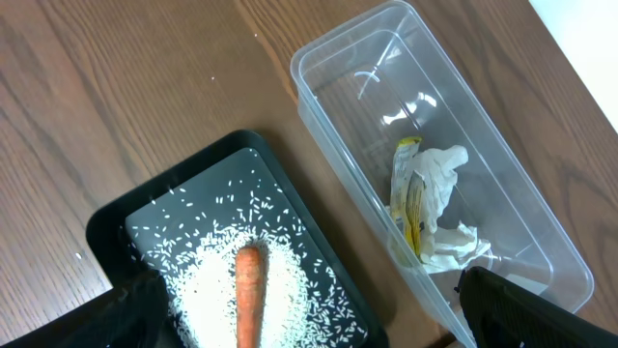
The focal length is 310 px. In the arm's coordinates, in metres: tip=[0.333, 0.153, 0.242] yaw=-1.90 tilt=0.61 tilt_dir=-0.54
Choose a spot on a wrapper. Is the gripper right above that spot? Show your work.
Wrapper: pixel (413, 209)
Where the gripper would land: (275, 237)
Offset right in the image ≈ 0.125 m
Offset up in the image ≈ 0.030 m
Image right, in the arm's axes = (cos(yaw), sin(yaw)) = (cos(-1.90), sin(-1.90)) = (-0.323, -0.946)
Image up, in the arm's axes = (-sin(yaw), cos(yaw)) = (0.946, -0.323)
Move = offset right × image right + offset up × image up = 0.125 × (-0.323, -0.946) + 0.030 × (0.946, -0.323) = (-0.012, -0.128) m
Target = tip + move = (0.333, 0.153) + (-0.012, -0.128) = (0.321, 0.025) m
Length of the move = √((-0.012)² + (-0.128)²) = 0.129 m
Lined up (within 0.02 m)? 0.129 ≥ 0.02, so no
